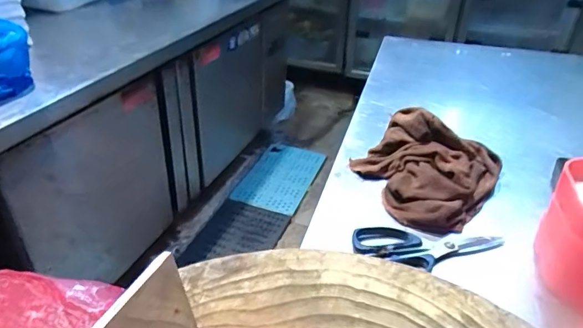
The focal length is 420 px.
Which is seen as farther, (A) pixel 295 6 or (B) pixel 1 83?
(A) pixel 295 6

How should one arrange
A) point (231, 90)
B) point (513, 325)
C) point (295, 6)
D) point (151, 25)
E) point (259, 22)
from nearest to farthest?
1. point (513, 325)
2. point (151, 25)
3. point (259, 22)
4. point (231, 90)
5. point (295, 6)

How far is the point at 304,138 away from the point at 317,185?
1.310 feet

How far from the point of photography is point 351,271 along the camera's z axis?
0.316 m

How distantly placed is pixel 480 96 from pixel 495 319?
2.296ft

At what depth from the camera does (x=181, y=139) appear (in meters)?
1.336

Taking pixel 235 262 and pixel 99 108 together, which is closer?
pixel 235 262

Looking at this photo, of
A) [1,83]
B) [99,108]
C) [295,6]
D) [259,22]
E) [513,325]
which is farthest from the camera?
[295,6]

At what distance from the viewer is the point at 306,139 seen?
2.160 meters

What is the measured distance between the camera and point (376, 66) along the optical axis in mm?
974

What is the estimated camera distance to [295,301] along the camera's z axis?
11.66 inches

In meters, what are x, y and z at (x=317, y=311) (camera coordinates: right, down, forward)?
(0.018, 0.101, 0.291)

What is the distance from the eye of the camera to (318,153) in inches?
78.37

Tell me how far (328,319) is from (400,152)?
359mm

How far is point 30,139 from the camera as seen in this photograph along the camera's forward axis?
2.744ft

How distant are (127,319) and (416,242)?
394 millimetres

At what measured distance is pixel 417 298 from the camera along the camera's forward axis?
0.297 meters

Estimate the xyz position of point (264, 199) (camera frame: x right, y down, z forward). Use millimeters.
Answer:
(-112, 146, 1736)

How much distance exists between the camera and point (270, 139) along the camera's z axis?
211.2cm

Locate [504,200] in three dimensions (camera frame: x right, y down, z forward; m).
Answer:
(0.293, 0.050, 0.584)

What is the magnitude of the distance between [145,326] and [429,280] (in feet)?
0.721

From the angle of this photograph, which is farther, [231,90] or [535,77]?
[231,90]

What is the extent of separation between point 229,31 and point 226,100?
399 mm
